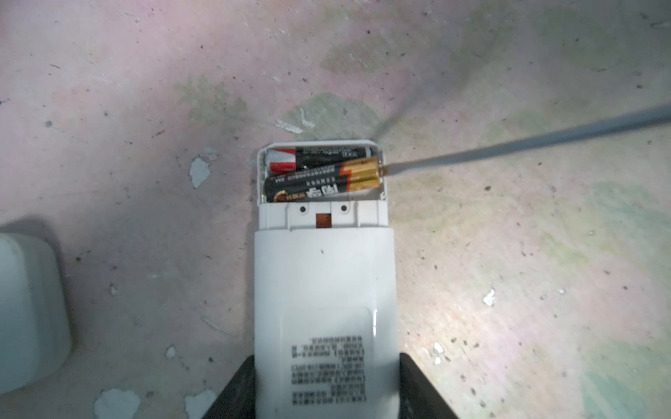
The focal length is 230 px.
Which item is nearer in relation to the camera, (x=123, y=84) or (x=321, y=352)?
(x=321, y=352)

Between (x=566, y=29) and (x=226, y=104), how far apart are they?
0.500 feet

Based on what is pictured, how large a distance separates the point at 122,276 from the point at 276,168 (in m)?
0.07

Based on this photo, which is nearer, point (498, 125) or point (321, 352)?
point (321, 352)

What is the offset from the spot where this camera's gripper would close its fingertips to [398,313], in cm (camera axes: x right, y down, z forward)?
(3.0, -1.9, 0.1)

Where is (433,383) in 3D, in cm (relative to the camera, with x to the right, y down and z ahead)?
(4.2, 5.7, 9.2)

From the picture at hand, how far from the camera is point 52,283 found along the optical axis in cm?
9.7

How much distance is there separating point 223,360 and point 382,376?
62mm

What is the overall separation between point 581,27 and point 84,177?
224mm

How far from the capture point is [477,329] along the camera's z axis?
94mm

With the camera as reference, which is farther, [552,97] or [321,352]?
[552,97]

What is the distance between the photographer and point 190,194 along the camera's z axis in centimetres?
9.9

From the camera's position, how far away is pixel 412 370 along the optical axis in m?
0.08

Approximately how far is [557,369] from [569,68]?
118mm

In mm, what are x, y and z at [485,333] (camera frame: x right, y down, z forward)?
(64, 39, 94)

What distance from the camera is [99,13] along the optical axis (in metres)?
0.11

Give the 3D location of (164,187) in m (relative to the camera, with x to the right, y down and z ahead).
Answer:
(-0.068, -0.017, 0.100)

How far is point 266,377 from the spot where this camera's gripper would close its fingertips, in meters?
0.03

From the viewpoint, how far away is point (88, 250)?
98mm

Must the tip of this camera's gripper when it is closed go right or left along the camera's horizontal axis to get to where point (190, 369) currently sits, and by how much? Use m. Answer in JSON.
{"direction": "left", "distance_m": 0.053}

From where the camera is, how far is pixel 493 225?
97 mm

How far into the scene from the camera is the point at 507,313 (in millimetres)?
94

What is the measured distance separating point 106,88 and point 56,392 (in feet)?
0.39

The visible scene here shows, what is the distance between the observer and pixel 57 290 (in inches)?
3.79
